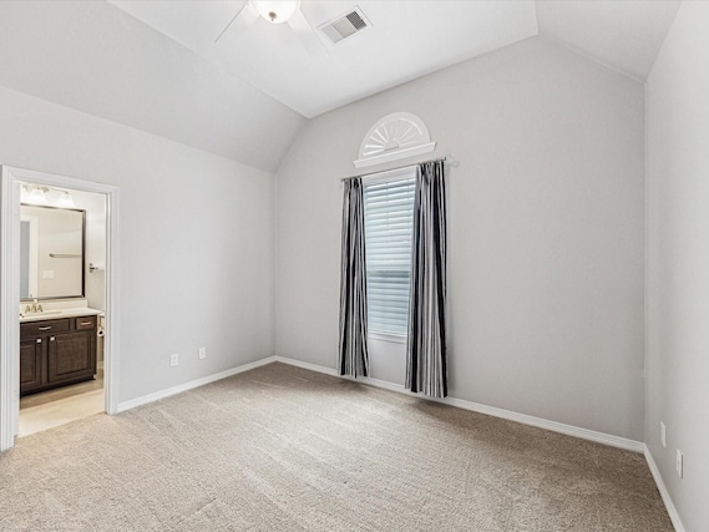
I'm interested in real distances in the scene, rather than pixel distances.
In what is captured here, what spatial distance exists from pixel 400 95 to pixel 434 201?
119cm

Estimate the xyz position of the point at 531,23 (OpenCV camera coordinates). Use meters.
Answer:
(1.34, -1.84, 2.63)

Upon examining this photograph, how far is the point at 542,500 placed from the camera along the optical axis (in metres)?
1.93

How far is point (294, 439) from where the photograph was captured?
2.57 m

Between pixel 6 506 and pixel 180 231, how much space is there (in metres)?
2.37

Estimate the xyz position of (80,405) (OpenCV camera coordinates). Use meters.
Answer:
(-2.64, 1.34, 3.17)

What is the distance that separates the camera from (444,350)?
312cm

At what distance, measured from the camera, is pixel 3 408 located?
7.61 feet

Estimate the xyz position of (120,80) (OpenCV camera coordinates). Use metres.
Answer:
(-1.91, -1.51, 2.70)

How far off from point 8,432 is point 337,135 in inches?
153

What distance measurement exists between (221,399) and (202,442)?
82 centimetres

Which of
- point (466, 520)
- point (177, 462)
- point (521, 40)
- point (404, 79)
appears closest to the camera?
point (466, 520)

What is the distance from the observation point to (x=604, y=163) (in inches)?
98.8

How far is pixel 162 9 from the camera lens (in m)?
2.35

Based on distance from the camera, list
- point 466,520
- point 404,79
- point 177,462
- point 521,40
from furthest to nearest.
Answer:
point 404,79, point 521,40, point 177,462, point 466,520

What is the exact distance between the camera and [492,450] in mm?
2438

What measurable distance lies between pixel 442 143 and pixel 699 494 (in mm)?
2804

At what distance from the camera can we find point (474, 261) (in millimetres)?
3056

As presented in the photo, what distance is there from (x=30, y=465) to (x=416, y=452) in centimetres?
257

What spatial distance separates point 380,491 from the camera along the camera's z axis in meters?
1.99

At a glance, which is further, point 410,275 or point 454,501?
point 410,275

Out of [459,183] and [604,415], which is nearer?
[604,415]

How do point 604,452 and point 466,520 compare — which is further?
point 604,452
